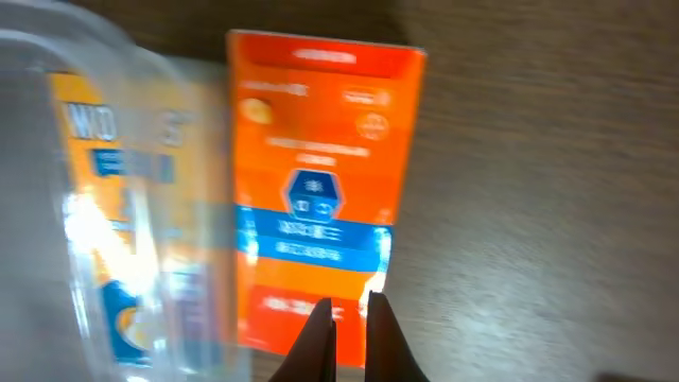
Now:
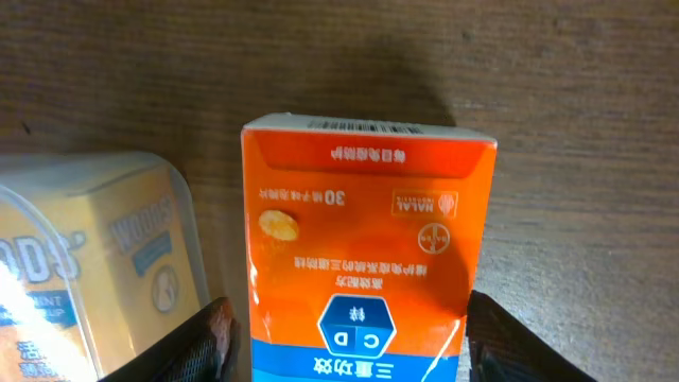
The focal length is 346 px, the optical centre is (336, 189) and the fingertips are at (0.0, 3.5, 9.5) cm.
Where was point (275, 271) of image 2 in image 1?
[254, 148]
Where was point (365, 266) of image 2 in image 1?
[321, 147]
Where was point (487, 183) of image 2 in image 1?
[417, 84]
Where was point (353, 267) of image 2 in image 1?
[312, 147]
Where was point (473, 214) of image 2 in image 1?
[405, 109]
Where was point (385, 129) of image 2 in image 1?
[344, 40]
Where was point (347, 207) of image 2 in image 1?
[309, 98]
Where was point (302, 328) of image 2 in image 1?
[273, 195]
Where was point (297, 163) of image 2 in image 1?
[272, 61]
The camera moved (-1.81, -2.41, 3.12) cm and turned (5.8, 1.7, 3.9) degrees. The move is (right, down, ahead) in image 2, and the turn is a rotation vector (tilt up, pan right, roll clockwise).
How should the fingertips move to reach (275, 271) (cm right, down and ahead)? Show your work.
Same point in image 1: (254, 148)
Lens distortion: small
With the camera's turn undone = (254, 148) rotated by (-5.8, -1.7, -3.9) degrees = (242, 189)
Parallax in y = 189 − 271 = -82 px
Pixels from centre = 189 − 189 = 0 px
Depth = (focal length × move down − pixels from centre × move ahead) / parallax = (346 × (-2.41) − 0 × 3.12) / (-82) = (-833.86 − 0) / (-82) = -833.86 / (-82) = 10.2 cm
Right of the camera = (x − centre x) × depth / focal length = (275 − 336) × 10.2 / 346 = -1.8 cm
Down from the camera = (y − centre y) × depth / focal length = (271 − 189) × 10.2 / 346 = 2.4 cm
Offset = (right, down, depth) − fingertips = (-1.8, 2.4, 10.2) − (0.0, 3.5, 9.5) = (-1.8, -1.1, 0.7) cm
Between the fingers? maybe
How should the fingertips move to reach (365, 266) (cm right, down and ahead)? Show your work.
Same point in image 1: (321, 147)
Lens distortion: small
With the camera's turn undone = (321, 147) rotated by (-5.8, -1.7, -3.9) degrees = (309, 184)
Parallax in y = 184 − 266 = -82 px
Pixels from centre = 184 − 189 = -5 px
Depth = (focal length × move down − pixels from centre × move ahead) / parallax = (346 × (-2.41) − (-5) × 3.12) / (-82) = (-833.86 − (-15.6)) / (-82) = -818.26 / (-82) = 10.0 cm
Right of the camera = (x − centre x) × depth / focal length = (365 − 336) × 10.0 / 346 = 0.8 cm
Down from the camera = (y − centre y) × depth / focal length = (266 − 189) × 10.0 / 346 = 2.2 cm
Offset = (right, down, depth) − fingertips = (0.8, 2.2, 10.0) − (0.0, 3.5, 9.5) = (0.8, -1.3, 0.5) cm
Between the fingers? maybe
